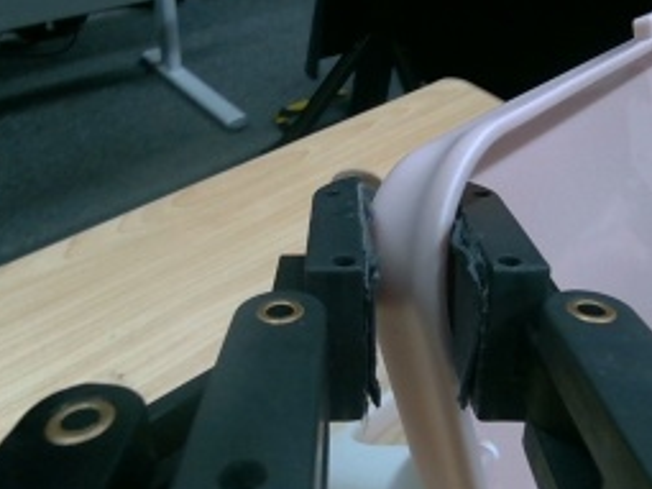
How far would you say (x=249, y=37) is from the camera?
211.3cm

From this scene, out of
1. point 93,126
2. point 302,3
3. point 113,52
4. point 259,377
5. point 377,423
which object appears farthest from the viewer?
point 302,3

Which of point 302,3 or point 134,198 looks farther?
point 302,3

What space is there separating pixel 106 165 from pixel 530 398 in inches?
62.08

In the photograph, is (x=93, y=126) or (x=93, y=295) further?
(x=93, y=126)

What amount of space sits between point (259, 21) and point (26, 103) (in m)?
0.943

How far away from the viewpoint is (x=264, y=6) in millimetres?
2324

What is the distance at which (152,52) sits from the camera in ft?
6.170

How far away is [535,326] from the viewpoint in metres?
0.079

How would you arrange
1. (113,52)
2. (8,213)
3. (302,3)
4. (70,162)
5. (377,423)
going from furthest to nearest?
(302,3) > (113,52) > (70,162) > (8,213) > (377,423)

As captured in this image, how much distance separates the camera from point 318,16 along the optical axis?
1.427 m

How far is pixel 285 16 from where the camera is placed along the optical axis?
2262 mm

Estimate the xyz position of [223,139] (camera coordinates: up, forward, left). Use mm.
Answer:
(307, 1640, 296)

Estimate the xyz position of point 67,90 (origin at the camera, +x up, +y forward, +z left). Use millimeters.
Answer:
(472, 1743, 790)

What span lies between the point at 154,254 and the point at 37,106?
4.974 feet

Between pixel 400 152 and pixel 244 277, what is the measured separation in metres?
0.214

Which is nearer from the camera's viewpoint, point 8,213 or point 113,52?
point 8,213

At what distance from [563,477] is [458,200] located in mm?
50

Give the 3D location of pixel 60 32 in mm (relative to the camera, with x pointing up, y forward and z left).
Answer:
(732, 1951, 913)

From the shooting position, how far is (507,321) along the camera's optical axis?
0.081m

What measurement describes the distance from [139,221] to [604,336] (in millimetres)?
410

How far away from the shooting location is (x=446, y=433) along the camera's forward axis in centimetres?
10.8

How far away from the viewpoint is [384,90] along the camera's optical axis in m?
1.577
